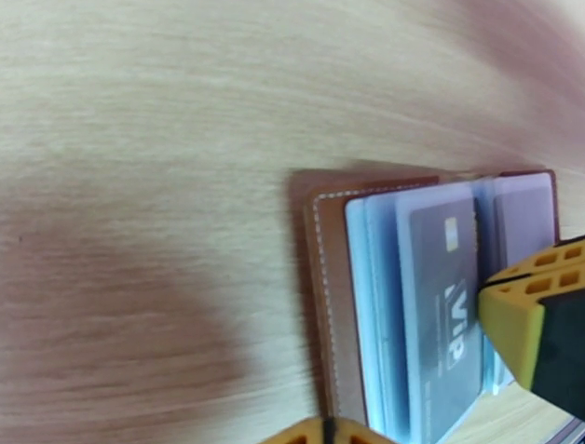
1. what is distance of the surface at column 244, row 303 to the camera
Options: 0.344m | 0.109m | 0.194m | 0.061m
0.109m
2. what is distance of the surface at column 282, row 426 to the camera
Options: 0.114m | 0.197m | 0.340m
0.114m
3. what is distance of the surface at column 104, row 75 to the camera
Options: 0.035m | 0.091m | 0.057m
0.091m
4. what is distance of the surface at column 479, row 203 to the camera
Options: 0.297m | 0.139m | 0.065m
0.139m
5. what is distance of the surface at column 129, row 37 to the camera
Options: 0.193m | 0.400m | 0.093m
0.093m
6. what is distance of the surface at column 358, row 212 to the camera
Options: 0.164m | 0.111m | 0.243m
0.111m
